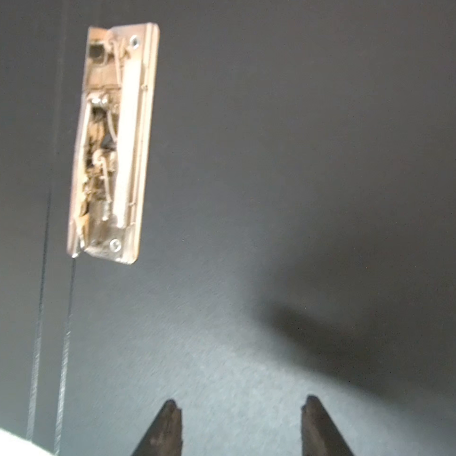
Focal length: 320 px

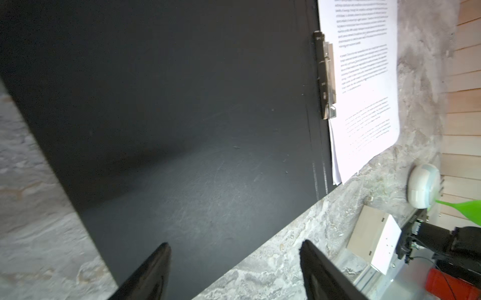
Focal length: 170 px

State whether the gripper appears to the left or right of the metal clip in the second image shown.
Left
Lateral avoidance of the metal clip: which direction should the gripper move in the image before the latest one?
Right
